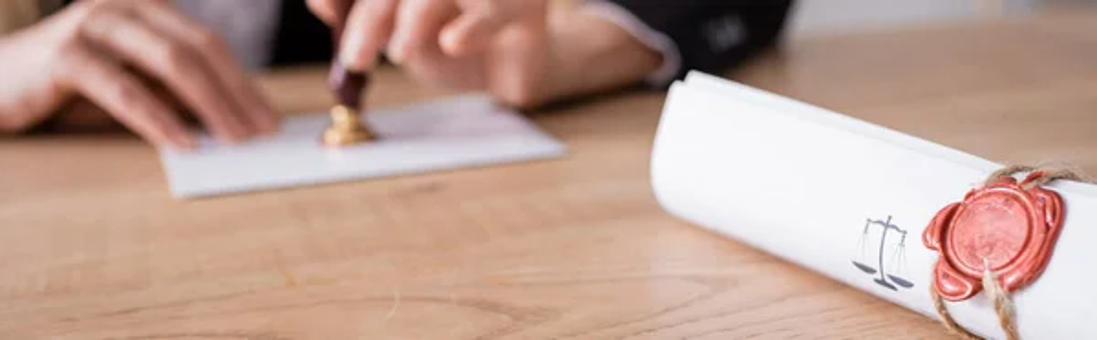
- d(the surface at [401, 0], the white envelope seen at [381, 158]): 9.6 cm
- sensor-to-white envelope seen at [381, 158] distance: 100.5 cm
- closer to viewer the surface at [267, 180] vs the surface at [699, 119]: The surface at [699, 119]
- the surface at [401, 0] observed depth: 104.5 cm
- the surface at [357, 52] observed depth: 102.9 cm
